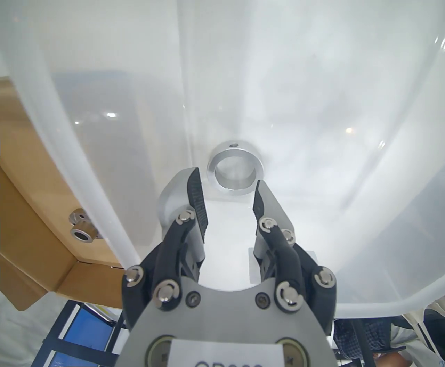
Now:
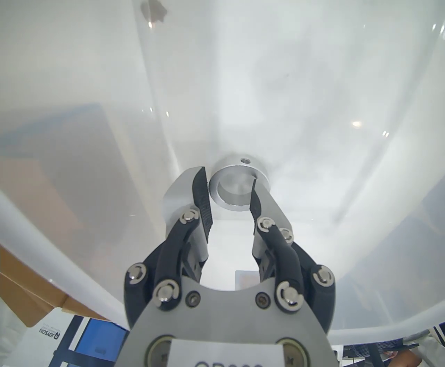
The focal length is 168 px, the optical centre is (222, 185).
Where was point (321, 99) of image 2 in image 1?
[337, 84]
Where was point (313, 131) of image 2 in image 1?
[326, 116]
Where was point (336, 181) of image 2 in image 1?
[342, 169]
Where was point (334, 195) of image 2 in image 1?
[339, 183]
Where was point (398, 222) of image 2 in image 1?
[396, 214]
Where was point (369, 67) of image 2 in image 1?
[383, 57]
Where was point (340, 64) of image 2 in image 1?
[357, 51]
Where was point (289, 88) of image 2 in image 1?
[308, 70]
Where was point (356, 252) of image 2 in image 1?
[354, 243]
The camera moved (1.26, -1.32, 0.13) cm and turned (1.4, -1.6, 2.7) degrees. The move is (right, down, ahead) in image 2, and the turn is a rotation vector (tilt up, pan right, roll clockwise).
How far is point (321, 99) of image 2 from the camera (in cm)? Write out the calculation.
Same point in image 1: (337, 84)
Lens distortion: too large to triangulate
Estimated depth ~ 10.7 cm
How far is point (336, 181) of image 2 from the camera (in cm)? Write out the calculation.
Same point in image 1: (342, 169)
Lens distortion: small
Corrected for the turn = (342, 169) rotated by (-1.4, 1.6, -2.7) degrees = (348, 167)
Shift in y = 167 - 181 = -14 px
Pixels from centre = 167 - 185 = -18 px
Depth = (focal length * move down - pixels from centre * move ahead) / shift = (168 * (-1.32) - (-18) * 0.13) / (-14) = (-221.76 - (-2.34)) / (-14) = -219.42 / (-14) = 15.7 cm
